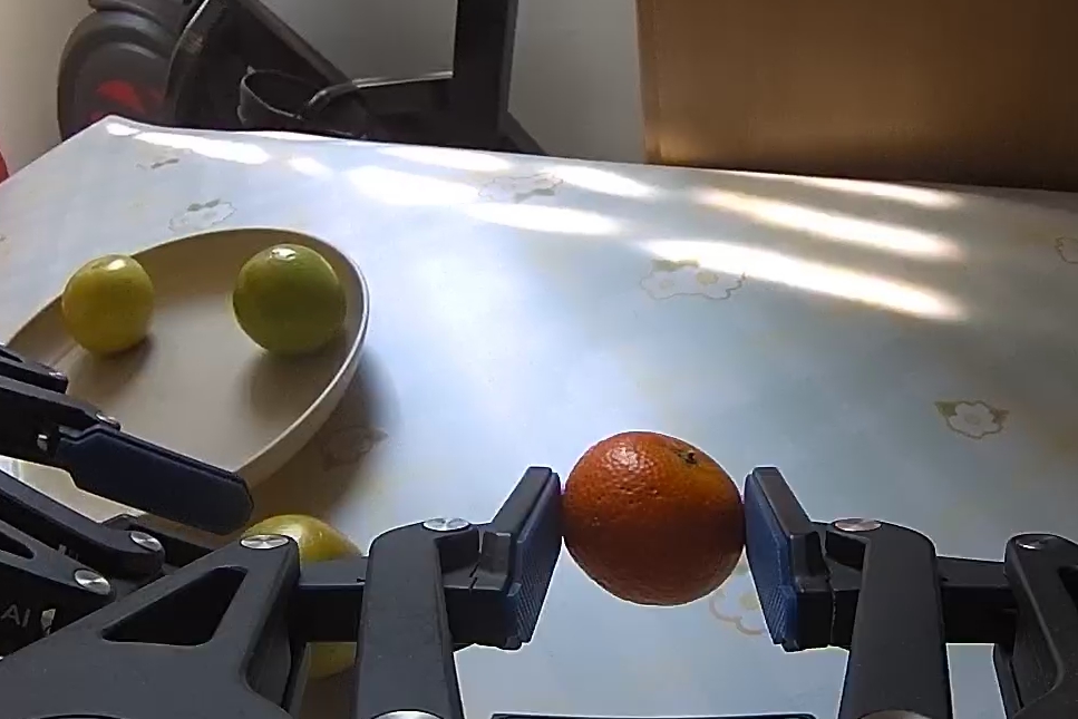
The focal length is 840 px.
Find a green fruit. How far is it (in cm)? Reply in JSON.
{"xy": [285, 295], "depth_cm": 31.2}
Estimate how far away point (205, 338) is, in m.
0.34
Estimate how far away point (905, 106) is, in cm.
46.0
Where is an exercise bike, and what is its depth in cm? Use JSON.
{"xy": [174, 45], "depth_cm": 93.7}
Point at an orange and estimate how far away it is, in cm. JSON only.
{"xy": [650, 513], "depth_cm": 13.4}
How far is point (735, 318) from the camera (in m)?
0.35
